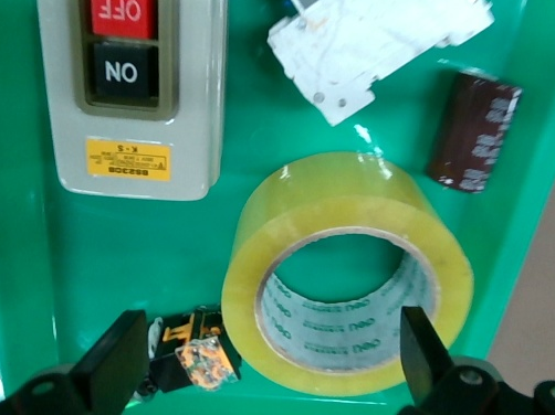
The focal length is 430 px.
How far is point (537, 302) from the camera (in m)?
0.26
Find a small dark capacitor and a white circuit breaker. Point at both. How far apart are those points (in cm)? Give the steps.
Small dark capacitor: at (475, 131), depth ≈ 18.3 cm
White circuit breaker: at (376, 16), depth ≈ 15.6 cm
Offset across the image ≈ 6.3 cm
Depth offset = 18.3 - 15.6 = 2.7 cm
Distance = √(offset across the image² + depth offset²) = √(6.3² + 2.7²) = 6.9 cm
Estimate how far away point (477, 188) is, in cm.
19.1
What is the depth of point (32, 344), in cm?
23.0
